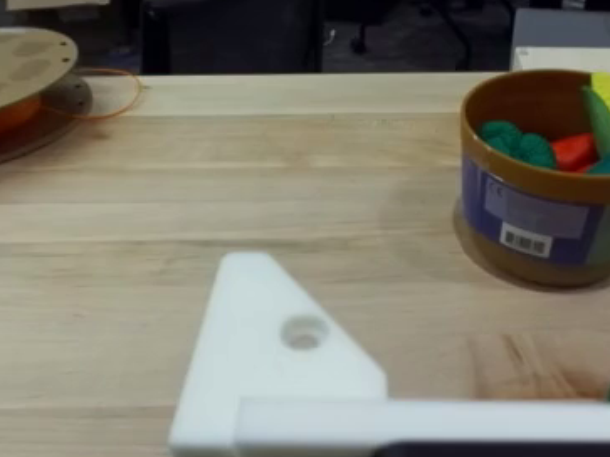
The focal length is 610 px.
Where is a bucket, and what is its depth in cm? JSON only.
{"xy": [553, 227], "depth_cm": 36.2}
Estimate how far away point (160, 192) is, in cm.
49.2
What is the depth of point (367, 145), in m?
0.547
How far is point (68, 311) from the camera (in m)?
0.389
